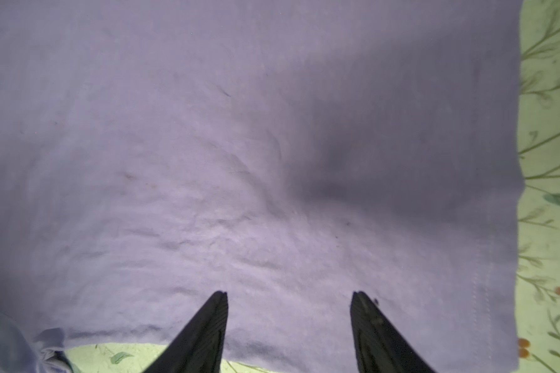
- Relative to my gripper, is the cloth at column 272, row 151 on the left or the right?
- left
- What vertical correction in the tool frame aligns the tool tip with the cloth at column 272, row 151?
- up 3.9 centimeters
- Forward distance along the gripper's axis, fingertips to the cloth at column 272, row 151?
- about 8.0 centimeters
